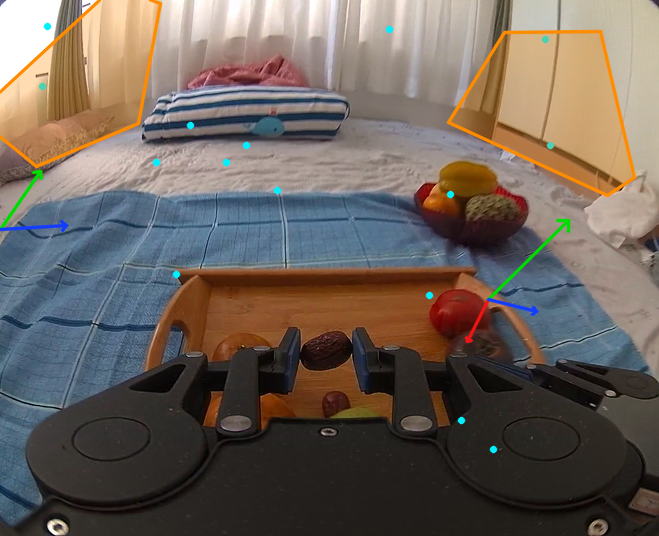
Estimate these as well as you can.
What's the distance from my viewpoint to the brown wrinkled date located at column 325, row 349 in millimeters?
135 millimetres.

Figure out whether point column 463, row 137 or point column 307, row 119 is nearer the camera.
Point column 307, row 119.

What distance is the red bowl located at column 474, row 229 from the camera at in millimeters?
452 millimetres.

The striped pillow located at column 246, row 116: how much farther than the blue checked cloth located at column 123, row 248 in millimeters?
504 millimetres.

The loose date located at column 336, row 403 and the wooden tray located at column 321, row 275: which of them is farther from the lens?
The wooden tray.

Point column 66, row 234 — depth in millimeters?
371 millimetres.

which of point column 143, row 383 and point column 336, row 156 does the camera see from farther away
Point column 336, row 156.

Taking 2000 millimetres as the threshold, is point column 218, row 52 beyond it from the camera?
No.

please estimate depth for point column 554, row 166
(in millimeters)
1010 millimetres.

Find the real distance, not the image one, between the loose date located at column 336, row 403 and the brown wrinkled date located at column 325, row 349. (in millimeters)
106 millimetres.

